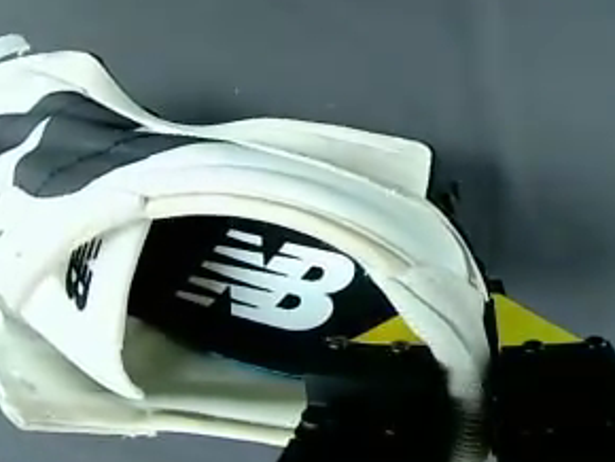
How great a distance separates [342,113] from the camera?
0.291 m

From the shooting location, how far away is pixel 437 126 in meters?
0.285

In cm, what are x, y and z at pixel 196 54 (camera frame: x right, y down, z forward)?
(-8.5, -11.6, 29.3)

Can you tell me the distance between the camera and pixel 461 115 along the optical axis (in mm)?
282

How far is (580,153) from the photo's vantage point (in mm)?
278

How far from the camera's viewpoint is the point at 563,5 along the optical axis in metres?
0.254

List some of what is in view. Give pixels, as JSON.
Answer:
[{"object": "sneaker", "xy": [164, 251]}]

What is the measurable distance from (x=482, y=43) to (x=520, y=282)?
7.10 inches

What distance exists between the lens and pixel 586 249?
294mm

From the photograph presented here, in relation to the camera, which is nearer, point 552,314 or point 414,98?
point 414,98

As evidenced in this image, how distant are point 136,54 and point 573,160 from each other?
13.22 inches

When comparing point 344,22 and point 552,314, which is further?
point 552,314

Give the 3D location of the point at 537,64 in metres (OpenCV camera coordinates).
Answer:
(0.160, -0.117, 0.267)

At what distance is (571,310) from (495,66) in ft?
0.666

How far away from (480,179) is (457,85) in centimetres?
6.8

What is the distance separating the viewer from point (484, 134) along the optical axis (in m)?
0.283

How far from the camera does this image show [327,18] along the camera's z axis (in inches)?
10.94

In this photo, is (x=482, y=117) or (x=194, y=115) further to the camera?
(x=194, y=115)
